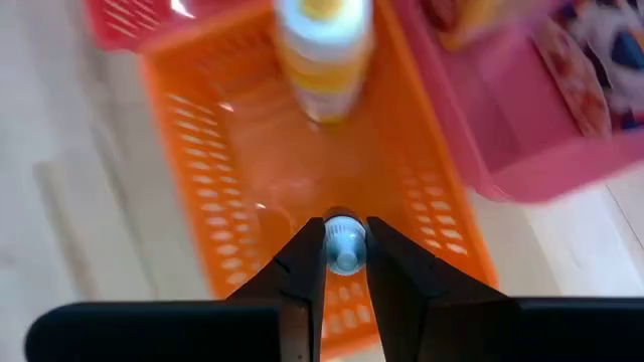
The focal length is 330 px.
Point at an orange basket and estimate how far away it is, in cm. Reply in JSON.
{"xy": [269, 167], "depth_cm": 19.4}
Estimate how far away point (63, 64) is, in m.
0.21
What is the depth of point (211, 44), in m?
0.15
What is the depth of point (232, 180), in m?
0.18
